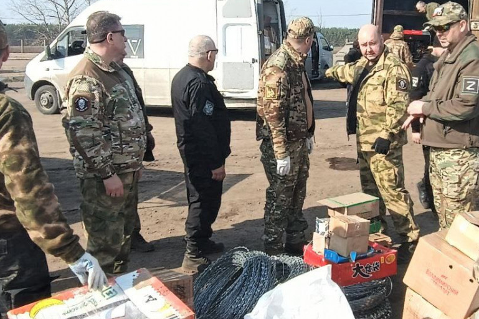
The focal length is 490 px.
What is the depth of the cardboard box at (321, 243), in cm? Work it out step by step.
Opposite edges: (320, 234), (320, 255)
Physical span ≈ 14.0 cm
Span in the image = 255 - 234 = 21 px
Distance = focal length × physical span / span in the image = 490 × 14.0 / 21 = 326.7 cm
